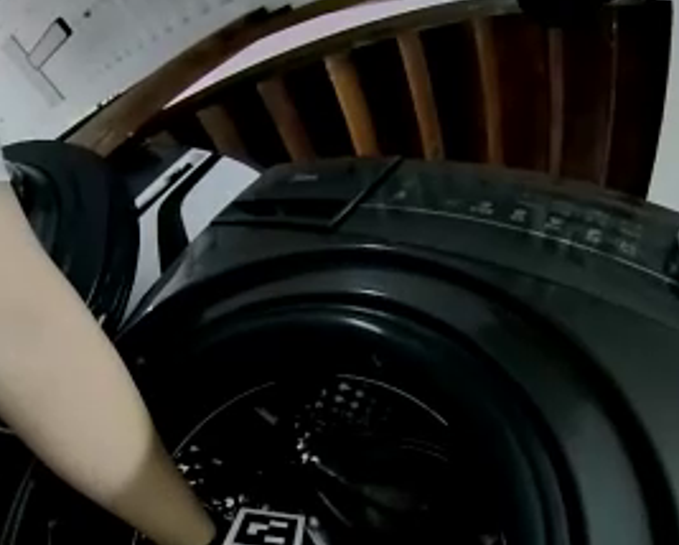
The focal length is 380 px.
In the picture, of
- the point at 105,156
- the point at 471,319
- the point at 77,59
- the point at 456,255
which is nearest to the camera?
the point at 471,319

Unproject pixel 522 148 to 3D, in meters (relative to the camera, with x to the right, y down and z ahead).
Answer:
(0.819, -0.579, 1.744)

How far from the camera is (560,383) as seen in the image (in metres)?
0.202

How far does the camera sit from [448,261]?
0.939 feet

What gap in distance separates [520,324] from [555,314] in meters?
0.023

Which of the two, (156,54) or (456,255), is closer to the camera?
(456,255)

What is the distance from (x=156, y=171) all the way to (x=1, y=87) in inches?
206.64

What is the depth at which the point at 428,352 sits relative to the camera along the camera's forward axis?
0.815 ft

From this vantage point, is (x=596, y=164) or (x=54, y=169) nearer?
(x=54, y=169)

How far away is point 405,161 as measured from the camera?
0.411 m

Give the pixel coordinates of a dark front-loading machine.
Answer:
(657, 418)

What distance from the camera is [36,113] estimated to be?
4.140 m

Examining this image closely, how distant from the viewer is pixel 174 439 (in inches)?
13.58

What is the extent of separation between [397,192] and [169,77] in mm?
1764

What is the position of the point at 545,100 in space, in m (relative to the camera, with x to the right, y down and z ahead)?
(0.832, -0.726, 1.536)

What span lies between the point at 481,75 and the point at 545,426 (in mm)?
1611

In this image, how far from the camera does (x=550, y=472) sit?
17.0 centimetres

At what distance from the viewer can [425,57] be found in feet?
5.072
